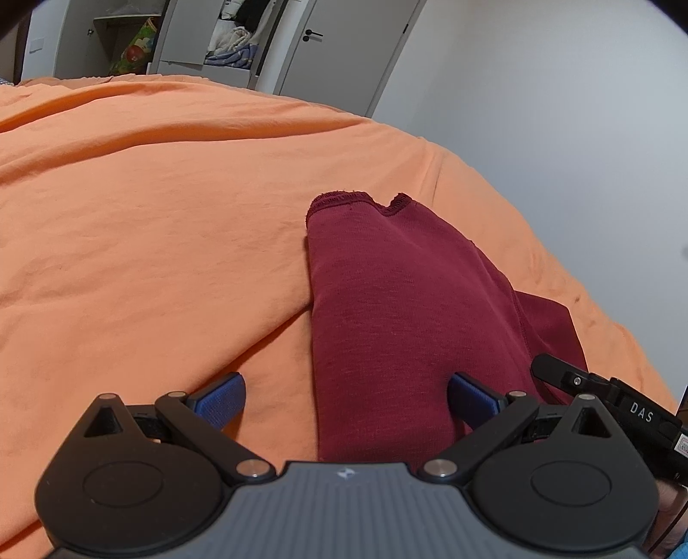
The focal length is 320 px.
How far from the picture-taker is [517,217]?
599 mm

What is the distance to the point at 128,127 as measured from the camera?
0.996 ft

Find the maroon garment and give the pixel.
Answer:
(387,300)

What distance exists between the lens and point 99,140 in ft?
0.811

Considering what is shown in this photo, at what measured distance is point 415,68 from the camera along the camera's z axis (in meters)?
2.260

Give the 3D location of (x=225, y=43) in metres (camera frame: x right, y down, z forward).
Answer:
(-0.957, -2.014, 1.828)

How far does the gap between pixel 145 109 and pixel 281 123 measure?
236mm

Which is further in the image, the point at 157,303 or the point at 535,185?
the point at 535,185

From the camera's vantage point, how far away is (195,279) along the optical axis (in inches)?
7.19

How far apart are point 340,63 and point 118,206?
8.950 feet

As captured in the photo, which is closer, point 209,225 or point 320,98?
point 209,225

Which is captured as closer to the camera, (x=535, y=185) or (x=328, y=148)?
(x=328, y=148)

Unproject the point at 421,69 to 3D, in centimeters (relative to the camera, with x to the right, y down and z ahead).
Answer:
(67.3, -201.0, 226.5)

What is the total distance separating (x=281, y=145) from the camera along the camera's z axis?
1.416 feet

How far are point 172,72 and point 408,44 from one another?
198.8cm

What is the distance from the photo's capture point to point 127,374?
0.126m

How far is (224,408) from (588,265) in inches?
64.89

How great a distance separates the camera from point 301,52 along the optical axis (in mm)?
2040
